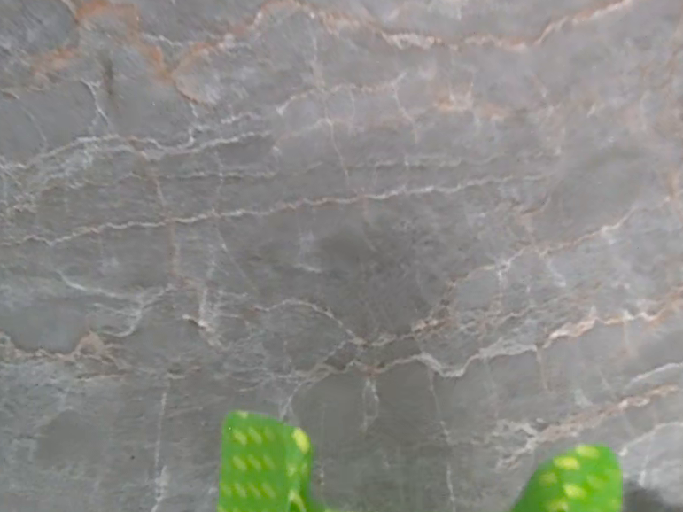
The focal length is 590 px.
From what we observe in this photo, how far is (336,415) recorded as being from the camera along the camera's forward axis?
15.0 centimetres

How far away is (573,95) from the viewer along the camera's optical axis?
0.16 meters

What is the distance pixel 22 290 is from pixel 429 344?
10.3 cm

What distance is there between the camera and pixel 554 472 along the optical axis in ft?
0.30

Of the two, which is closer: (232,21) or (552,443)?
(552,443)

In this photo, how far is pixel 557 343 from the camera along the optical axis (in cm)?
14.8

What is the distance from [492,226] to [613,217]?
0.03 meters

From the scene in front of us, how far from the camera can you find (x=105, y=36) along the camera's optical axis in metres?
0.17

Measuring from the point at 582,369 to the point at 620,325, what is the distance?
1.5cm

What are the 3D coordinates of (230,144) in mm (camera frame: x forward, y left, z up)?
(161, 27, 27)

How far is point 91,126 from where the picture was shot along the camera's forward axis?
0.540ft

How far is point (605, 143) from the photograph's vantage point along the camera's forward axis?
154 millimetres

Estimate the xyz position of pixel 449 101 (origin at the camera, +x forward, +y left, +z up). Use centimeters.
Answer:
(15.8, -3.0, 3.9)

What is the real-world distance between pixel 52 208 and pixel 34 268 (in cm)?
1.5

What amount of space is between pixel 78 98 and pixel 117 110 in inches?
0.41

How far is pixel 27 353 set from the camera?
6.23 inches

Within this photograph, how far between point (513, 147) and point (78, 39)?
0.386 ft

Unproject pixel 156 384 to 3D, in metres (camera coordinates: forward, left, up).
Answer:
(0.155, 0.045, -0.030)

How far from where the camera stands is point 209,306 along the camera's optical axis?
0.513 ft
